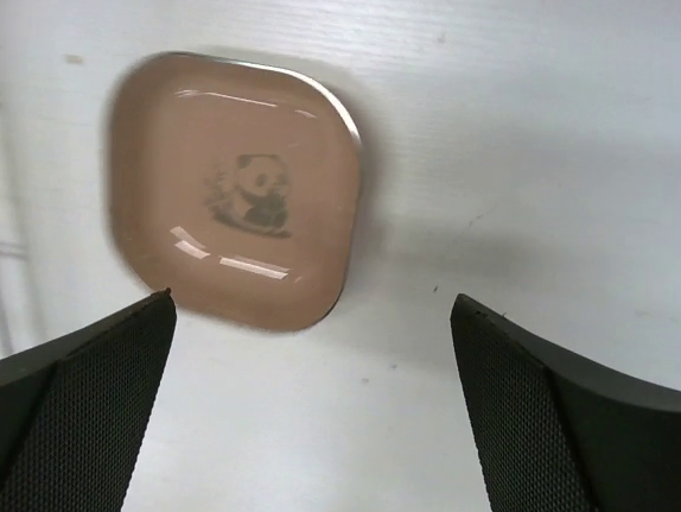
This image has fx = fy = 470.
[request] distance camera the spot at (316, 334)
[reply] Roughly 300 mm
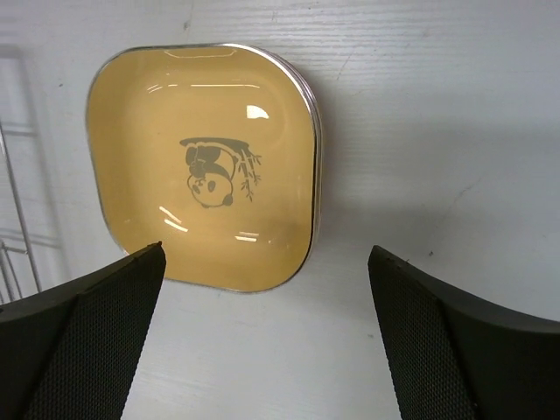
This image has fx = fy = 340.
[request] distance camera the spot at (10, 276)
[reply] Roughly 375 mm
